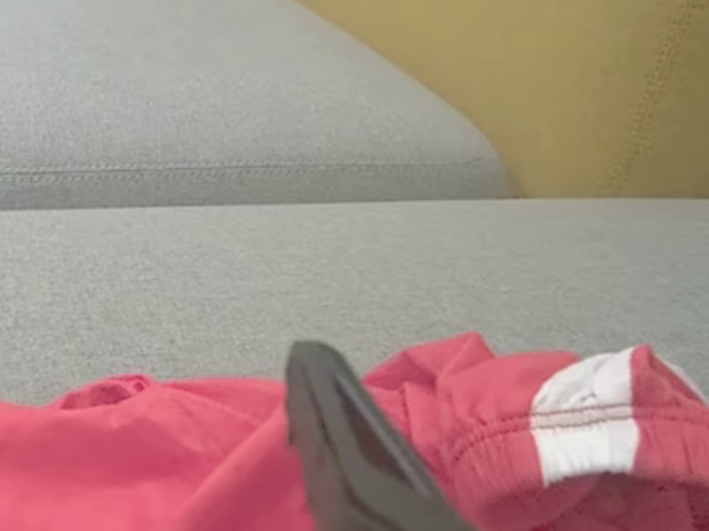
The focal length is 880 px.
I need to know: is the spot at (201,497) nearer the camera than the spot at (579,104) is? Reply YES or NO.
=> YES
camera to the spot at (40,151) distance pls
=> Depth: 62.5 centimeters.
what depth is the spot at (480,219) at
=> The depth is 55.2 centimeters.
How far is the spot at (631,27) from me, looking through this camera?
=> Looks like 76.3 centimeters.
I'd like to know the distance between the spot at (425,315) and the spot at (631,27).
=> Just about 43.6 centimeters.
Tell me how far into the scene the spot at (475,249) sits, measured from the camera.
=> Maybe 50.5 centimeters.
